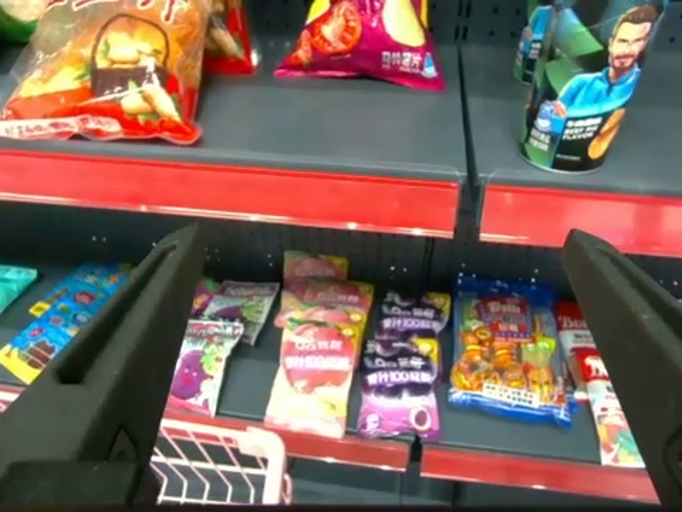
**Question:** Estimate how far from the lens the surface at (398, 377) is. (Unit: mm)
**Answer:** 654 mm

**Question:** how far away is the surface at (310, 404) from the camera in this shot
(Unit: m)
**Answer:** 0.627 m

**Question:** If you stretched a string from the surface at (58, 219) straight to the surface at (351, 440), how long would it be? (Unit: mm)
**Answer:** 629 mm

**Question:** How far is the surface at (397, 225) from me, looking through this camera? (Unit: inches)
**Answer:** 13.4 in

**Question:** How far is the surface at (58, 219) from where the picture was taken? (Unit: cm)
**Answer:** 81.8 cm

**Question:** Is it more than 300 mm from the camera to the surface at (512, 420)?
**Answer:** yes

